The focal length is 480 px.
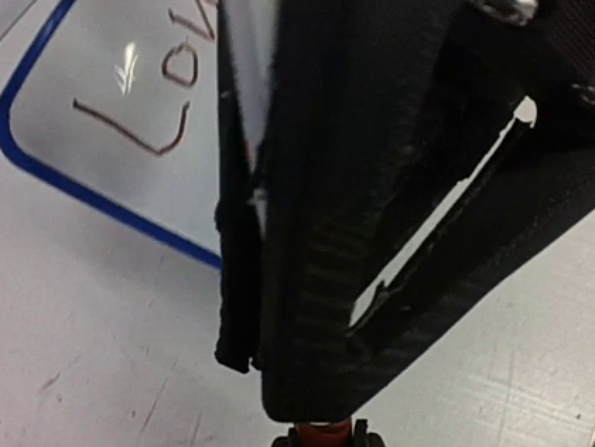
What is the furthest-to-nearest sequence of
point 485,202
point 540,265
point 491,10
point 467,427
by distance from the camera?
point 540,265 → point 467,427 → point 485,202 → point 491,10

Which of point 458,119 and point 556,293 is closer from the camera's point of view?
point 458,119

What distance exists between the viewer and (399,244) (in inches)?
3.39

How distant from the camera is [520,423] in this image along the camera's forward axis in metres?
0.252

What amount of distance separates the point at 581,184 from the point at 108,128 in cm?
17.2

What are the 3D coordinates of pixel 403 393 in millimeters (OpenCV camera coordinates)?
(63, 103, 274)

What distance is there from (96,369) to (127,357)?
0.091 ft

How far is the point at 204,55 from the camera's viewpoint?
0.214 meters

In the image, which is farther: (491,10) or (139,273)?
(139,273)

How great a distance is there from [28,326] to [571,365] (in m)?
0.390

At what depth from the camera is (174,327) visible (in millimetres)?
315

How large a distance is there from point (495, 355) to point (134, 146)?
234mm

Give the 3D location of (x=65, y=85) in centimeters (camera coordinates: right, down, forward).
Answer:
(-9.1, -5.3, 16.8)

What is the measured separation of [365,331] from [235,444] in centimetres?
24.9

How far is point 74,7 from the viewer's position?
0.552 ft

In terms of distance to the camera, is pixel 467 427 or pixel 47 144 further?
pixel 467 427

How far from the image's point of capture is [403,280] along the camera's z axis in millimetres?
68

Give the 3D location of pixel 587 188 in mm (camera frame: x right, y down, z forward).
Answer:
(41, -5, 59)

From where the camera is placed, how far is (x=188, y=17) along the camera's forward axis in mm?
207

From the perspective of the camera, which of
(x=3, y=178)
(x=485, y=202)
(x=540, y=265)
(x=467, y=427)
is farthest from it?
(x=3, y=178)

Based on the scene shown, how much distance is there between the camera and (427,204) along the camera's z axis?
0.085m

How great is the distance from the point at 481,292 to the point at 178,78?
6.95 inches

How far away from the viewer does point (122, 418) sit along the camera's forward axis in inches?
11.66
